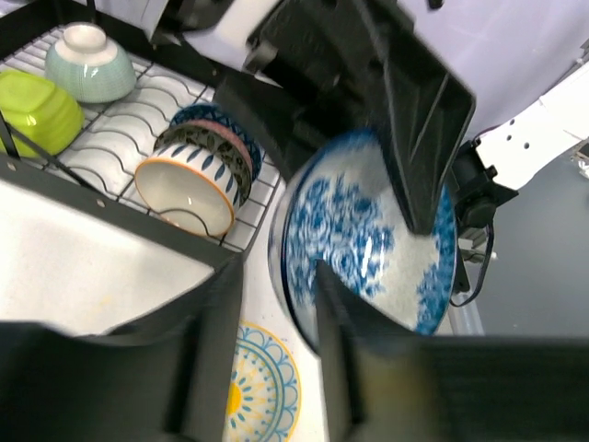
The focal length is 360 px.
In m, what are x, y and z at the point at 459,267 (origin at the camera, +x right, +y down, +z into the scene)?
(0.237, 0.063, 0.511)

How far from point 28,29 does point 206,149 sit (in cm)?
36.0

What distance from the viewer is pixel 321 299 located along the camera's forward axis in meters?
0.108

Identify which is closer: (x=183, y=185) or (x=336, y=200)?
(x=336, y=200)

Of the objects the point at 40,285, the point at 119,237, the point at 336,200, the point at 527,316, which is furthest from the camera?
the point at 527,316

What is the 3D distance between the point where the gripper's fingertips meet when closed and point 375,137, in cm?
7.5

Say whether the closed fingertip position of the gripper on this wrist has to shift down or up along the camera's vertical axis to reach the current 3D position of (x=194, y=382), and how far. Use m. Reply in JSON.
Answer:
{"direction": "down", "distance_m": 0.017}

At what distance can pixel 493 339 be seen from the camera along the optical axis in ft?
0.108

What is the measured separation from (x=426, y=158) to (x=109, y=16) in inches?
21.35

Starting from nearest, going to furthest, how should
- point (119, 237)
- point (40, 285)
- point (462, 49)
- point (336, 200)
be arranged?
point (336, 200) < point (40, 285) < point (119, 237) < point (462, 49)

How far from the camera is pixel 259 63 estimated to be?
0.208 metres

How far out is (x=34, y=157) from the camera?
1.346ft

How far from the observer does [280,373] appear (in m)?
0.337

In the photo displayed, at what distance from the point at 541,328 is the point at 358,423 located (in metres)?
0.567

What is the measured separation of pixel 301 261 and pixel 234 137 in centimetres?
26.2

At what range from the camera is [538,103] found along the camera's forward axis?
0.378 meters

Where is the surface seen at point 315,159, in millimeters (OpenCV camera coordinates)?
(9, -27, 153)

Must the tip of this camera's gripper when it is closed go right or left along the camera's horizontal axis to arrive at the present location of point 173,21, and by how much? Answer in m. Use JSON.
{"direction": "left", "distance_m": 0.057}

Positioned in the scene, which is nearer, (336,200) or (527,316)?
(336,200)

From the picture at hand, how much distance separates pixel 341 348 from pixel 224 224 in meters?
0.343

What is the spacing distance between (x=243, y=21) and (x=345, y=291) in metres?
0.584

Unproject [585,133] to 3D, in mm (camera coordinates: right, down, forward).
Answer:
(288, -88, 351)

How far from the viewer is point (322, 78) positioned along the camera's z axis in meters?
0.201

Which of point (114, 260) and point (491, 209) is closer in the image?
point (114, 260)

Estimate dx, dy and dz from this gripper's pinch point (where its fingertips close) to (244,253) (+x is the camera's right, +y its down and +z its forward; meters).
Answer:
(-0.047, 0.015, 0.241)

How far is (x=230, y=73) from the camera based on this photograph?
1.718 ft

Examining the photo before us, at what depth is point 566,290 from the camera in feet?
1.828
